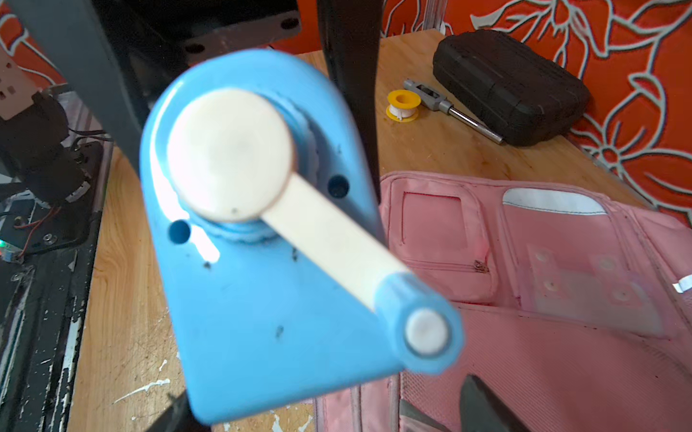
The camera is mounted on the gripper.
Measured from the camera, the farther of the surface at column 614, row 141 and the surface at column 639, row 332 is the surface at column 614, row 141.
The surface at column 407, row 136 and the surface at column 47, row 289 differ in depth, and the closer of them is the surface at column 47, row 289.
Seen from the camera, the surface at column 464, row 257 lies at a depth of 33.8 centimetres.
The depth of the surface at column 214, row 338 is 7.7 centimetres.
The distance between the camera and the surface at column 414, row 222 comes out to 37.4 centimetres.
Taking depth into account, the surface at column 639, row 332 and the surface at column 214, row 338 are 35.1 centimetres apart.
